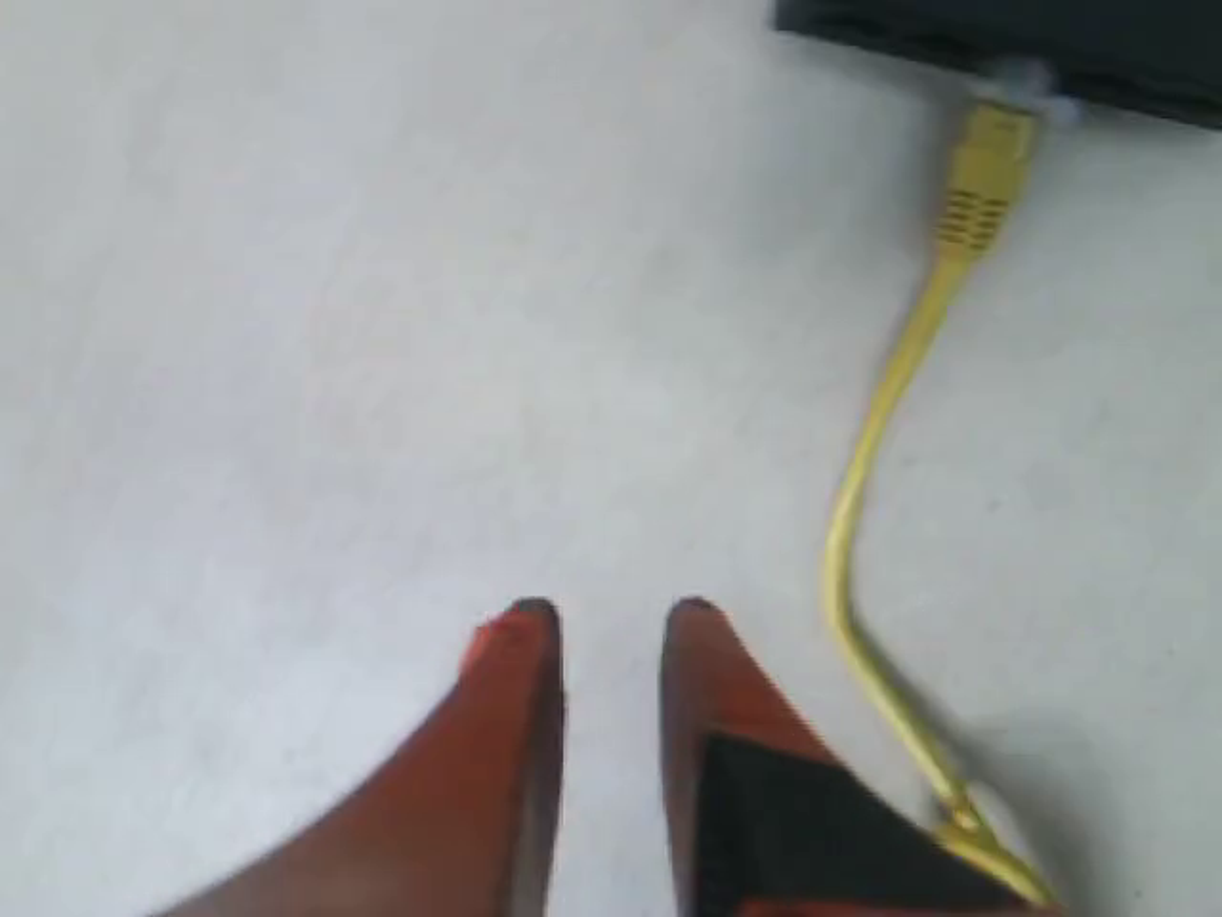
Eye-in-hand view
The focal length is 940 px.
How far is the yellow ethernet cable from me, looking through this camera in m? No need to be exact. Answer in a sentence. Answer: The camera sees the yellow ethernet cable at a depth of 0.17 m.
